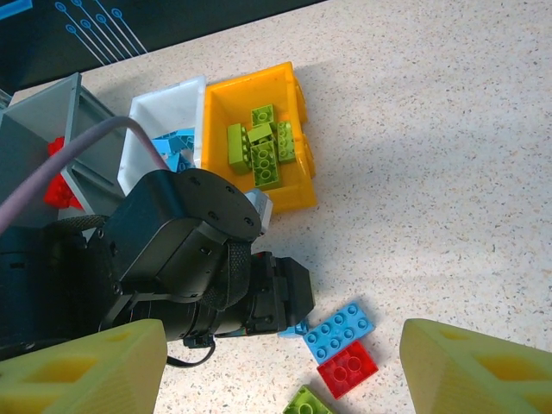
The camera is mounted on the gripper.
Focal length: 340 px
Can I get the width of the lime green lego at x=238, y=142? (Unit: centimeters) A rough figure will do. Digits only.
3
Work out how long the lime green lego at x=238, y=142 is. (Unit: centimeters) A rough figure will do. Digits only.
7
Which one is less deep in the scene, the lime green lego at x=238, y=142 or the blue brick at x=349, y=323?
blue brick
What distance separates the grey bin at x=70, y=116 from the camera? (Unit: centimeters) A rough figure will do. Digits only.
46
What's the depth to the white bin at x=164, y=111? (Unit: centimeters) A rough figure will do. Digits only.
50
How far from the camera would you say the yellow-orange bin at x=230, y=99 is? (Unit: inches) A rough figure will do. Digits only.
18
